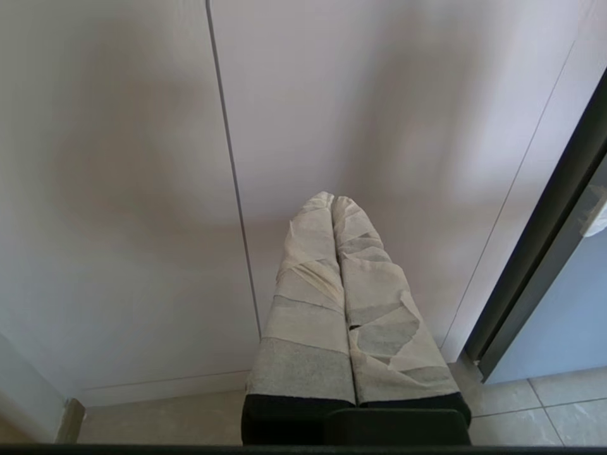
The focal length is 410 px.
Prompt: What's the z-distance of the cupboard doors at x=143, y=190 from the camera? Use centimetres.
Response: 60.1 centimetres

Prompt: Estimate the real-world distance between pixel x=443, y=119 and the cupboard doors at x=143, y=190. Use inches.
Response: 17.5 inches

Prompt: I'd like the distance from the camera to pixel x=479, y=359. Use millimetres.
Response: 1133 millimetres

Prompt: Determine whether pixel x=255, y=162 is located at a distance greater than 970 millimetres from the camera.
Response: nope

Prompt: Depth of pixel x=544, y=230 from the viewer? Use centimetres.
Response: 80.5 centimetres

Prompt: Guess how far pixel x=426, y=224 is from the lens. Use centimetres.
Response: 75.4 centimetres

